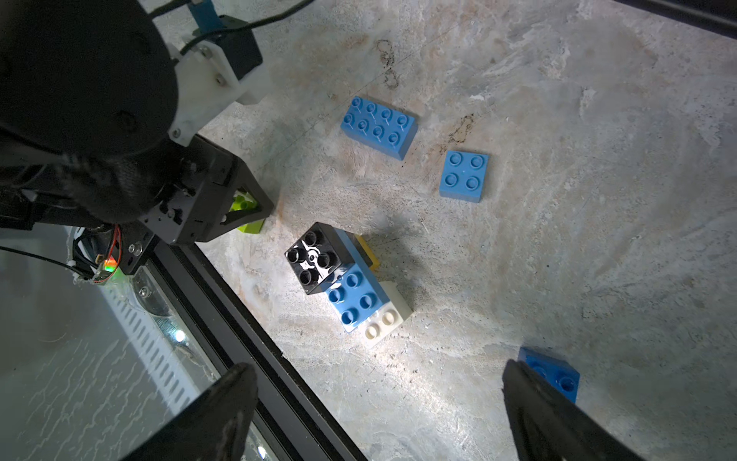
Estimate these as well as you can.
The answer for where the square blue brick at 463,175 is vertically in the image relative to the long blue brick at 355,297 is up.
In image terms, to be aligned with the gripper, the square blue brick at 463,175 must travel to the left.
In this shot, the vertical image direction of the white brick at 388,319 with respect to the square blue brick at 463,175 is down.
